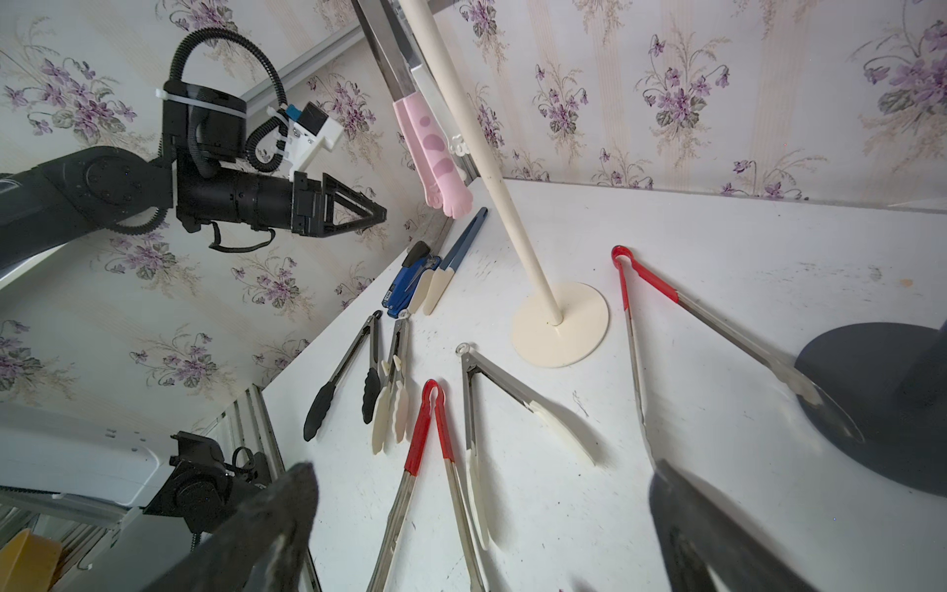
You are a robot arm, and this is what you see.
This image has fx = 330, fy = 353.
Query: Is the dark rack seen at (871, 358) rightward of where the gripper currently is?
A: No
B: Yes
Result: B
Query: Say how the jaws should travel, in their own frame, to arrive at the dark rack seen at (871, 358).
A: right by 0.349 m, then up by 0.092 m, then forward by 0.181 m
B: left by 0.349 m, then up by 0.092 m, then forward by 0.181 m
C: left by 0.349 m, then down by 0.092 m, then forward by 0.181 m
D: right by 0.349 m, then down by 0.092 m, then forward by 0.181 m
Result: D
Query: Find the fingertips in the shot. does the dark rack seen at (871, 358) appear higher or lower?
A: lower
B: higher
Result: B
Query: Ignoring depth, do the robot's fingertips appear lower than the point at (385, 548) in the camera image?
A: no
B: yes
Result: A
